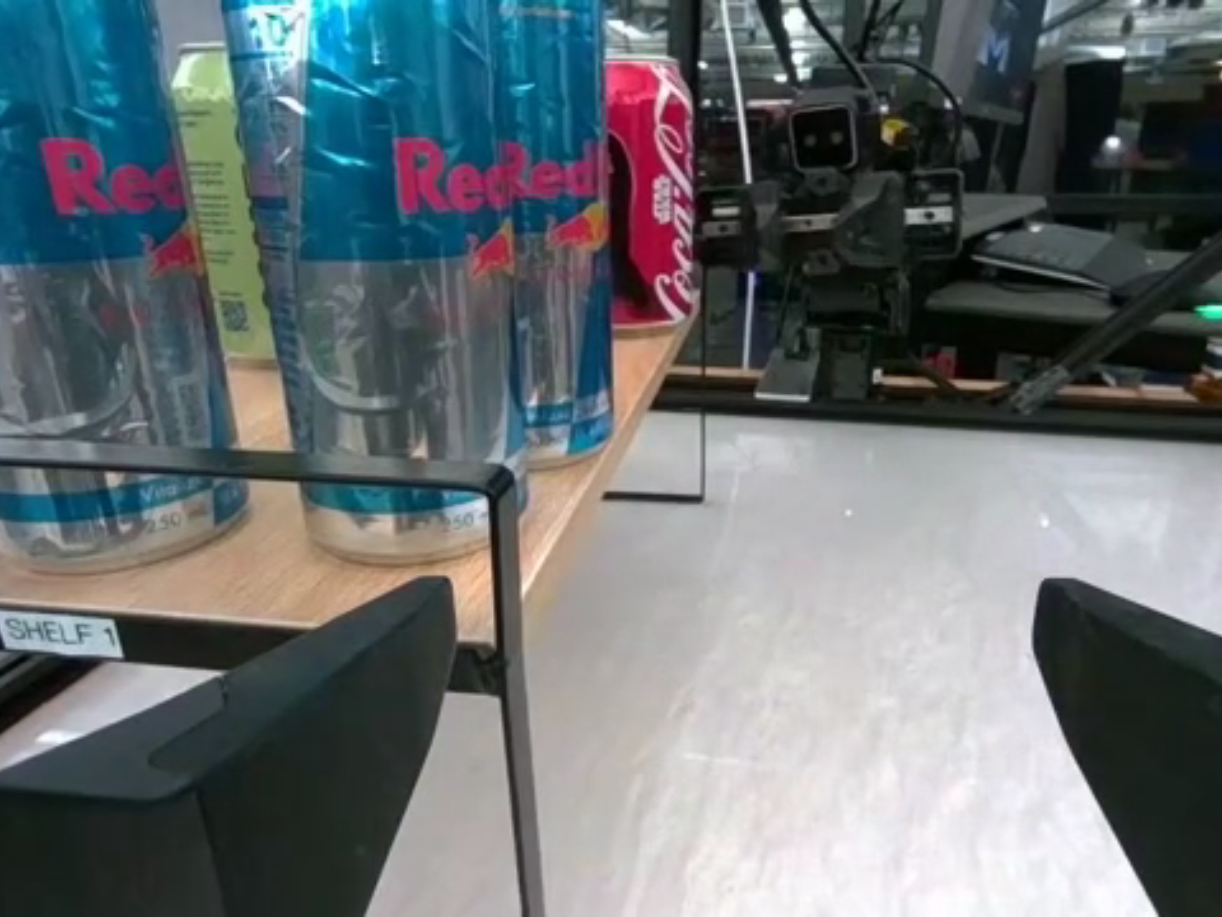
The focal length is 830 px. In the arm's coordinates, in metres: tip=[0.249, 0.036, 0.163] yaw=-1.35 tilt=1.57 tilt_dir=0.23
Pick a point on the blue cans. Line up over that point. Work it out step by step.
Blue cans: at (406, 284)
Where the gripper would land: below the picture
Error right in the picture: about -0.060 m
Error up in the picture: about 0.062 m
Picture right, in the arm's axes = (cos(yaw), sin(yaw)) = (cos(-1.35), sin(-1.35)) = (0.219, -0.976)
Picture up, in the arm's axes = (-sin(yaw), cos(yaw)) = (0.976, 0.219)
Move = error right * picture right + error up * picture up = -0.060 * (0.219, -0.976) + 0.062 * (0.976, 0.219) = (0.047, 0.072) m
New position = tip + move = (0.249, 0.036) + (0.047, 0.072) = (0.296, 0.108) m
Distance to move = sqrt(0.047^2 + 0.072^2) = 0.086 m
Already lined up (within 0.02 m)? 0.086 >= 0.02, so no
